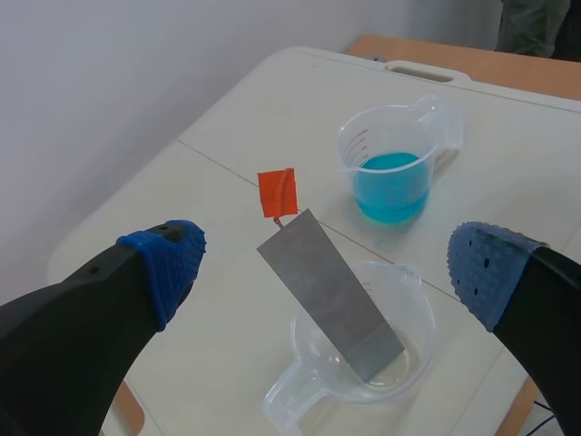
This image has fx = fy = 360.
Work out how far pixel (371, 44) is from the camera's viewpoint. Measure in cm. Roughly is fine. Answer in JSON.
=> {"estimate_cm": 96}
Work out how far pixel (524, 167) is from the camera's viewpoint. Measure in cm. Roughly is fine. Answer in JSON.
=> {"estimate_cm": 36}
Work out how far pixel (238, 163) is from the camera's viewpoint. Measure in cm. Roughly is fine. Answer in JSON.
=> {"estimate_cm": 49}
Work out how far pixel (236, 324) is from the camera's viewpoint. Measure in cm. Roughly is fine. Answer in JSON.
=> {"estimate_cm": 35}
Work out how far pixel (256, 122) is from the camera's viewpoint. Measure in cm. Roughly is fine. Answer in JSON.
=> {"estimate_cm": 54}
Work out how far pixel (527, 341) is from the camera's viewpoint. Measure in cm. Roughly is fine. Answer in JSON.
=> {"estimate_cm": 8}
